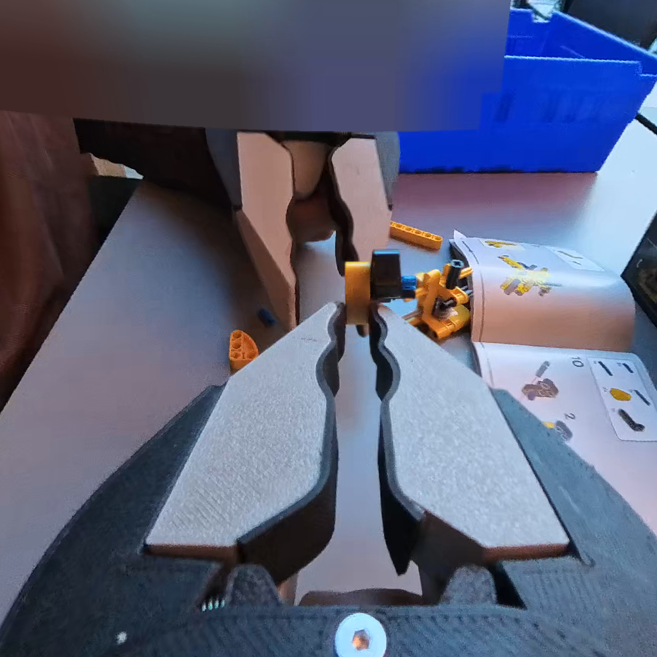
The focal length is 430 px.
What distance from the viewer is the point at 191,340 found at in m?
0.257

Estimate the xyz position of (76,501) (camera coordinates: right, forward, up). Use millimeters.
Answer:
(-105, 187, -74)

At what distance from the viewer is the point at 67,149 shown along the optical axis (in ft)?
1.074

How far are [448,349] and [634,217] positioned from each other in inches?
10.58

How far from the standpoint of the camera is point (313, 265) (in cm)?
31.3

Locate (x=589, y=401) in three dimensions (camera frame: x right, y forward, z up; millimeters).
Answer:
(145, 225, -41)

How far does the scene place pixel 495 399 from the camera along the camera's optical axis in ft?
0.296

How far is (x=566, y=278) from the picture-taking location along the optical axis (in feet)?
0.874

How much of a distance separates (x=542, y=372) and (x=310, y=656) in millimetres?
228

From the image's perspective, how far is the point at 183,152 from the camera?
35.1cm

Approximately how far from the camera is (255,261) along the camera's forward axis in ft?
0.671

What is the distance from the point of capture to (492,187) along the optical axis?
0.411m

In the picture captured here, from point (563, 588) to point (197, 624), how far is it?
4.8cm

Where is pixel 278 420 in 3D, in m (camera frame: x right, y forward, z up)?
(-0.010, 0.087, -0.019)

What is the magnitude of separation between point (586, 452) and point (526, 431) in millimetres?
159

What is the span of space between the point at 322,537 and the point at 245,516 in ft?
0.053

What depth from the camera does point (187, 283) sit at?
11.57 inches
